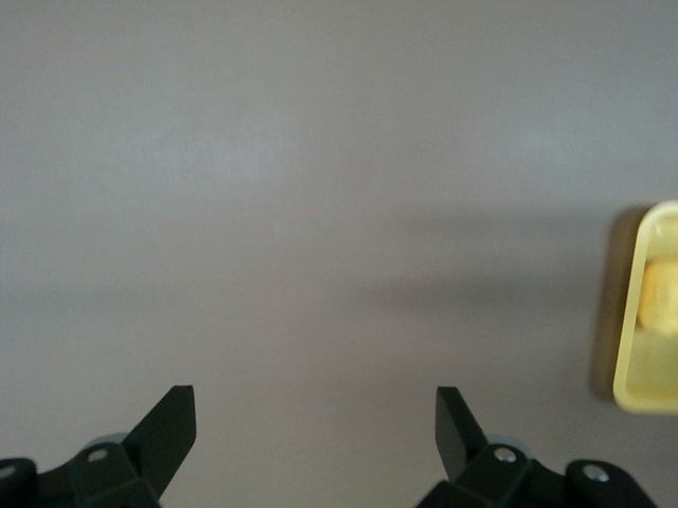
Q: Calculate the distance from point [489, 258] to point [456, 228]. (in inches) Just the number.
A: 2.3
Q: What depth does the camera see the tray at (inches)? Just the number.
A: 20.5
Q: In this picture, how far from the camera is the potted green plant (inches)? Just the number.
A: Potted green plant not found.
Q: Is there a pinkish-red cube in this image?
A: No.
